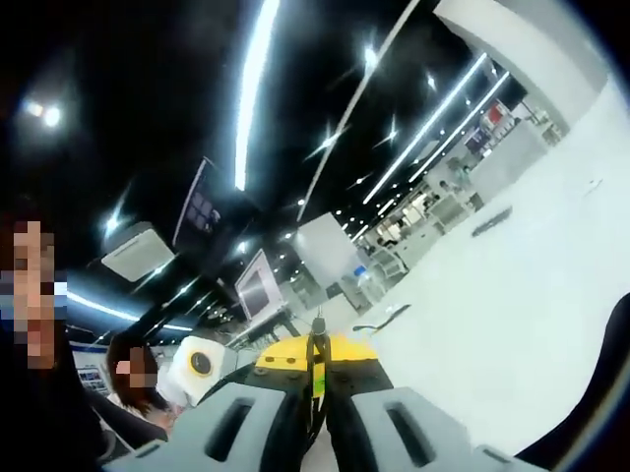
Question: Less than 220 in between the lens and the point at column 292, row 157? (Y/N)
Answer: Y.

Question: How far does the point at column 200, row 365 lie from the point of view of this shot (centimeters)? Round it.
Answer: ~14 cm.

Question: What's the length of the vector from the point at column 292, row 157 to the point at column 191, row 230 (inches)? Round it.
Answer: ~105 in.

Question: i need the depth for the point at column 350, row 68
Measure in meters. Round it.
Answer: ~2.03 m.

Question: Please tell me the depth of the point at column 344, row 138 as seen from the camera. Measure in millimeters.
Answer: ~3536 mm.

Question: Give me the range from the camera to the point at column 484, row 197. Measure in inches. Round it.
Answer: ~31 in.

